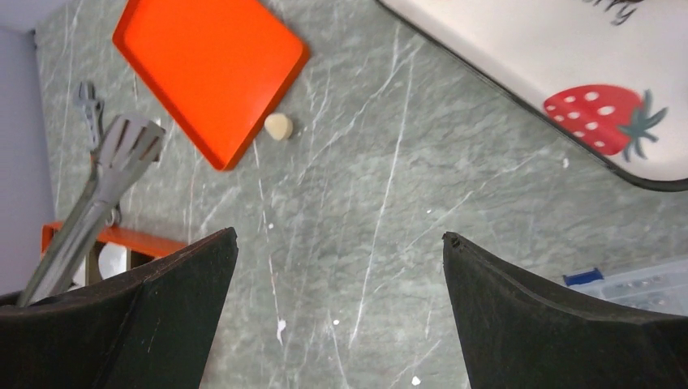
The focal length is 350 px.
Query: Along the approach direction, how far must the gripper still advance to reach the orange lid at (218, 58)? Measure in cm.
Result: Looking down the gripper's axis, the fingertips are behind the orange lid at (218, 58) by 36.4 cm.
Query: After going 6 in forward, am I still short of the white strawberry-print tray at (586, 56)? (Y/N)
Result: Y
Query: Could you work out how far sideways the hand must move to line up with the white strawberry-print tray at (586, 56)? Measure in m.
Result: Measured left/right from the fingertips, the white strawberry-print tray at (586, 56) sits 0.206 m to the right.
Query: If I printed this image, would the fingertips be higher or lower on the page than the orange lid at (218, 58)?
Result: In the image, the fingertips appear lower than the orange lid at (218, 58).
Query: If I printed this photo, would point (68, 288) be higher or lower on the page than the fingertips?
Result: In the photo, point (68, 288) appears lower than the fingertips.
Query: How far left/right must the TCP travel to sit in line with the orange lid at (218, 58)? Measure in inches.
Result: The sideways correction needed to align the end effector with the orange lid at (218, 58) is 6.9 in to the left.
